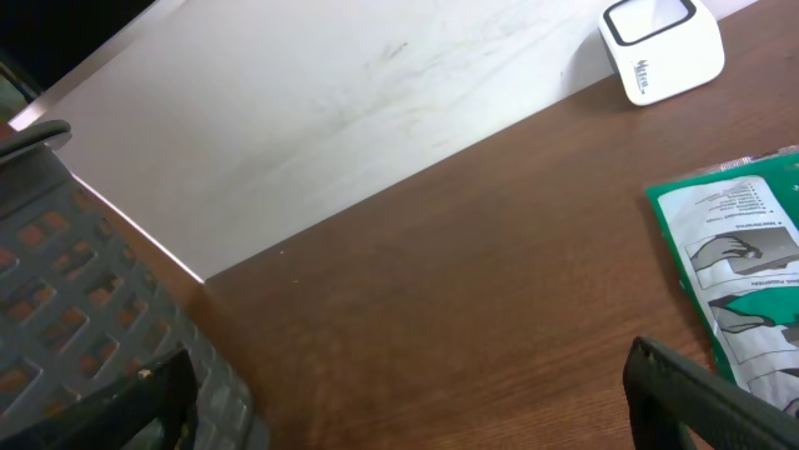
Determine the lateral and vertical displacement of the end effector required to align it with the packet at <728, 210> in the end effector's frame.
Right: 21.5 cm / down: 3.5 cm
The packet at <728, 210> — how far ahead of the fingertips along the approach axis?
17.1 cm
